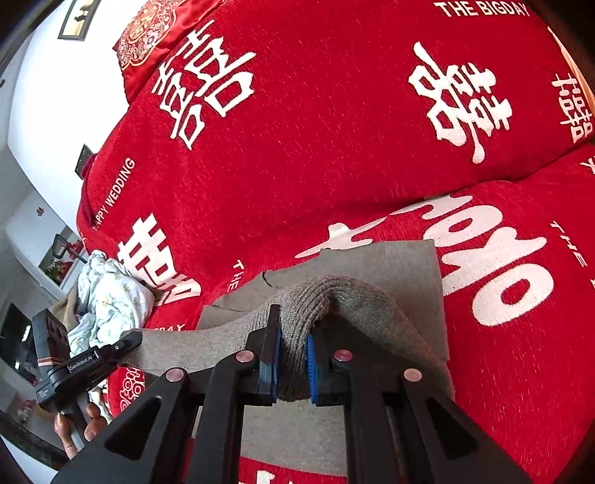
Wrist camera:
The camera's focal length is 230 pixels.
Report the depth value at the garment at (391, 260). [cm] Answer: Its depth is about 28.4cm.
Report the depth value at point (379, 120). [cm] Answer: Its depth is about 27.2cm.
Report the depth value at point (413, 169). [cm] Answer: Its depth is about 29.0cm.
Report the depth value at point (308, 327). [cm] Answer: Its depth is about 9.7cm.
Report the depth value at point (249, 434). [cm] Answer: Its depth is about 21.1cm.
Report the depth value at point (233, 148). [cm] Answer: Its depth is about 36.1cm.
